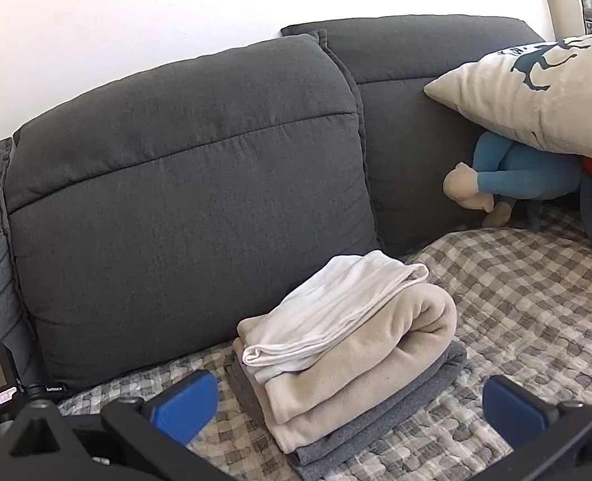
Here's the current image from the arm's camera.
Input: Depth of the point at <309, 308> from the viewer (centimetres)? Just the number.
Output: 43.0
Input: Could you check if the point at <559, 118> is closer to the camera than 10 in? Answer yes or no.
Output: no
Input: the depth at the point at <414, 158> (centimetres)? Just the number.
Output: 63.1
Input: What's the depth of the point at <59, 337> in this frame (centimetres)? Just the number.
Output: 50.3
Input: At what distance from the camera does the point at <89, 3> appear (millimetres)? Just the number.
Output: 673
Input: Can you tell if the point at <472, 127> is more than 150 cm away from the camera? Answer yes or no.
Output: no
